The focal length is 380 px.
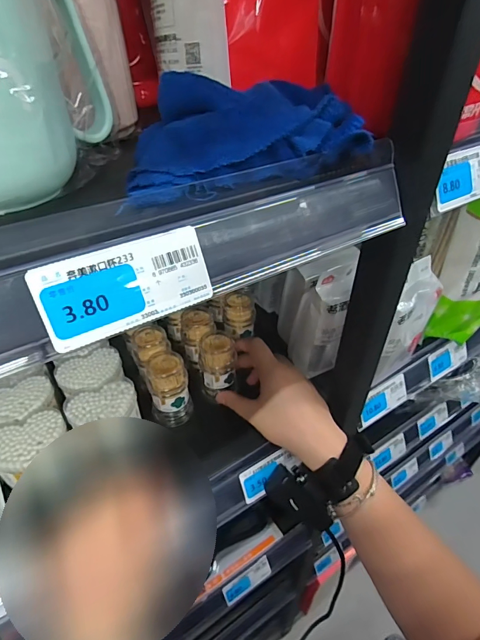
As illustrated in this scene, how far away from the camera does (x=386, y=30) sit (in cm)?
24.8

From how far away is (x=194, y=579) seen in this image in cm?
32.2

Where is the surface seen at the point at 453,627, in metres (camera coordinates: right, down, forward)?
(0.177, 0.254, 0.316)

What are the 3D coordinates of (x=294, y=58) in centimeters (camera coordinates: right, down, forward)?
(3.9, -18.8, 27.3)

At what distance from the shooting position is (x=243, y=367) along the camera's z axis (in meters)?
0.448

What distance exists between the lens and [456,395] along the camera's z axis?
0.625 m

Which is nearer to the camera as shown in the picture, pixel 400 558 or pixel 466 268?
pixel 400 558

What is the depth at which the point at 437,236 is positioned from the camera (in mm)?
444

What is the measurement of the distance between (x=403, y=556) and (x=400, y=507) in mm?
41

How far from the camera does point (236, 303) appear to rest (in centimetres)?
46.1

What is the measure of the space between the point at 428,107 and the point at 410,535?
0.341m

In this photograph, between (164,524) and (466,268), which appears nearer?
(164,524)

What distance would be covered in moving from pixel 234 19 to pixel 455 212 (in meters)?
0.294

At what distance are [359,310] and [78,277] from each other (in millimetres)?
247

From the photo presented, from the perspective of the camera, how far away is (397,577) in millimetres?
343

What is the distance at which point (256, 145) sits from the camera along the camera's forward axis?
0.697 feet

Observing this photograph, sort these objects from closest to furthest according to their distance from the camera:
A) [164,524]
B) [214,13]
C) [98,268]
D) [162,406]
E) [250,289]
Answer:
1. [98,268]
2. [214,13]
3. [164,524]
4. [162,406]
5. [250,289]

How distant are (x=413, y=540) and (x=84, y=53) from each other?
43.7 cm

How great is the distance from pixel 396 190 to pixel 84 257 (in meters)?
0.203

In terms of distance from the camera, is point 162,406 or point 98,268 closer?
point 98,268

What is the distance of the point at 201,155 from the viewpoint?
8.20 inches

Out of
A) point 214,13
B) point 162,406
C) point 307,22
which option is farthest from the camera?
point 162,406

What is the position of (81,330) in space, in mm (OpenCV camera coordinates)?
(-72, 5, 174)
